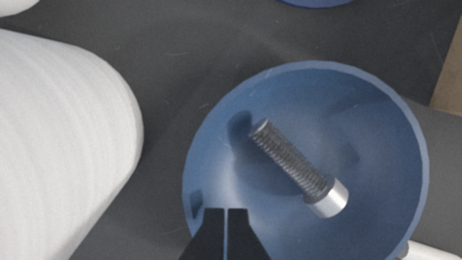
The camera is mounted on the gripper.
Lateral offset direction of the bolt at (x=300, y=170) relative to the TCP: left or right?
Right, that's it.

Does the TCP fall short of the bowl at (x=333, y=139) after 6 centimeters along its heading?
No.

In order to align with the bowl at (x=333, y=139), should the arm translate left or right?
Looks like right.

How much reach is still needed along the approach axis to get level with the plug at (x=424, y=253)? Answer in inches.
Still 0.9 inches.

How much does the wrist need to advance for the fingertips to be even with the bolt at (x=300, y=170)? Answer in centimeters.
I'd say 0.9 centimeters.

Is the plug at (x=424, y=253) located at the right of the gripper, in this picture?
Yes.

